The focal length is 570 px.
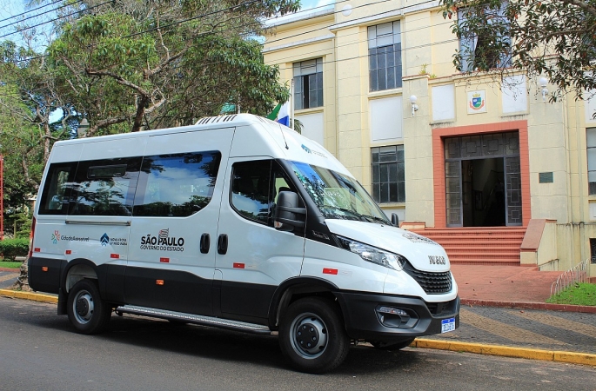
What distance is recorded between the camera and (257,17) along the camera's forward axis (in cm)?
1714

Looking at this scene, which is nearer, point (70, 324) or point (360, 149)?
point (70, 324)

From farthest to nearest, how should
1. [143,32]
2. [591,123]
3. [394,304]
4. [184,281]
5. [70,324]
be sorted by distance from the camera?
[591,123] → [143,32] → [70,324] → [184,281] → [394,304]

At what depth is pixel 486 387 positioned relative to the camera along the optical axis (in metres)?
5.90

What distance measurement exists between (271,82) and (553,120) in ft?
30.1

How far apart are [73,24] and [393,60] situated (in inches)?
479

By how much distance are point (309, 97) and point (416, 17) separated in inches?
218

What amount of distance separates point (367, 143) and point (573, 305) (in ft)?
41.8

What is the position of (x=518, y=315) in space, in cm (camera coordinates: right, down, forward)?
(387, 211, 998)

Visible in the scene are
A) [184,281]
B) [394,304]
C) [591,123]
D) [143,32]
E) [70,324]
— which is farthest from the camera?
[591,123]

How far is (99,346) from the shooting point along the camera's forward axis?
7.66 metres

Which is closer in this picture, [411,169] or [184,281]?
[184,281]

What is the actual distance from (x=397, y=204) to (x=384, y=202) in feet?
1.90

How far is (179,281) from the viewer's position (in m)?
7.37

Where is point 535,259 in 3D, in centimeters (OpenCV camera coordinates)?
(677, 182, 1625)

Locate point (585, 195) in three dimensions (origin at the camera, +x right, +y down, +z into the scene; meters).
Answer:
(9.35, -0.01, 18.52)

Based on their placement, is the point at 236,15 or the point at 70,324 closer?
the point at 70,324

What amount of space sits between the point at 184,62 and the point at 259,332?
11.4 metres

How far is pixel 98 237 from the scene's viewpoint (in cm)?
845

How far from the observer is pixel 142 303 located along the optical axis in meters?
7.82

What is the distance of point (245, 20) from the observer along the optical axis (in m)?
16.6

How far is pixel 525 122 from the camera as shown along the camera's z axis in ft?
62.0

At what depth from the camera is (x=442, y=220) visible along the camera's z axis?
66.1 ft
